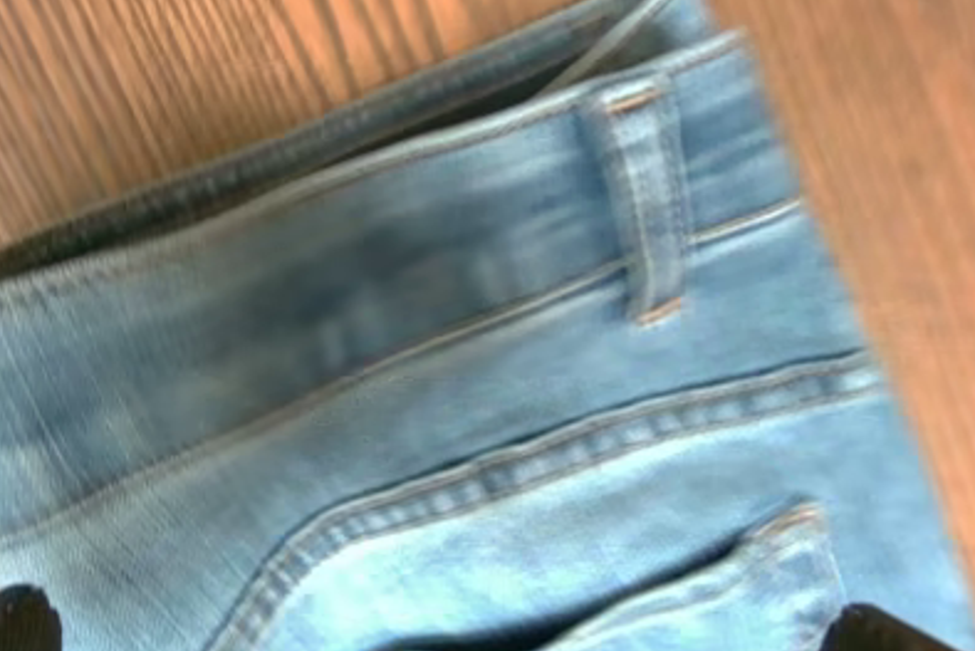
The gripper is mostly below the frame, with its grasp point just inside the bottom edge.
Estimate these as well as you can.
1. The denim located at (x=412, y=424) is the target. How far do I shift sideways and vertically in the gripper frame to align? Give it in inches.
left: 0.3; down: 1.2
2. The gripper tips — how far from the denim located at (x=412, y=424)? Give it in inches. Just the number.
4.0
